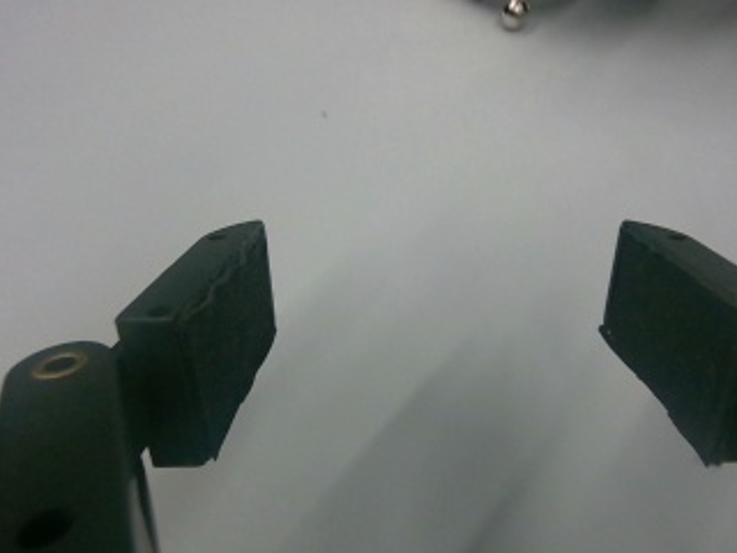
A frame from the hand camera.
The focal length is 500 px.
### How far off is the point at (x=563, y=208) from whoever took this picture (mm)?
163 millimeters.

### How far off is the point at (x=348, y=519) from whoever took this picture (mm)?
120 millimeters.

### How far off is the point at (x=523, y=58) from whoever took this picture (mm)?
214 millimeters.

### How far off is the point at (x=579, y=97) from whoever took this picture (mm)?
194 millimeters.

